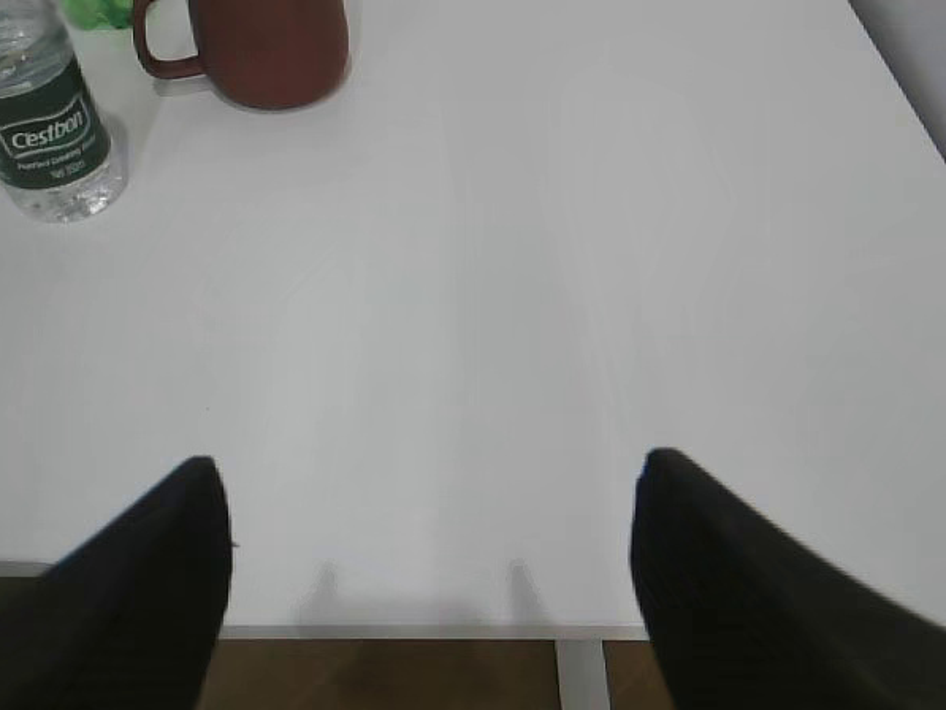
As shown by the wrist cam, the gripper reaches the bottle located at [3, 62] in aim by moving up.
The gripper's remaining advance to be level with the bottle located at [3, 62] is 26.6 cm.
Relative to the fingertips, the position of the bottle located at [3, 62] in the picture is higher.
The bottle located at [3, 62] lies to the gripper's left.
